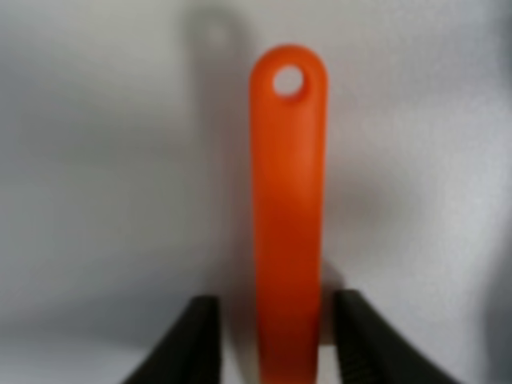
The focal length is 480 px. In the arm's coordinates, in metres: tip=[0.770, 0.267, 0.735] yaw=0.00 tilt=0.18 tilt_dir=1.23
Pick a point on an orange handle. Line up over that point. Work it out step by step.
Orange handle: at (288, 201)
Where the gripper would land: (273, 312)
Gap right in the image ≈ 0.001 m
Gap up in the image ≈ 0.034 m
Image right, in the arm's axes = (cos(yaw), sin(yaw)) = (cos(0.00), sin(0.00)) = (1.000, 0.000)
Image up, in the arm's axes = (-sin(yaw), cos(yaw)) = (0.000, 1.000)
Move = gap right × image right + gap up × image up = 0.001 × (1.000, 0.000) + 0.034 × (0.000, 1.000) = (0.001, 0.034) m
Target = tip + move = (0.770, 0.267) + (0.001, 0.034) = (0.771, 0.301) m
Length of the move = √(0.001² + 0.034²) = 0.034 m
Lined up to begin with (within 0.02 m)? 0.034 ≥ 0.02, so no
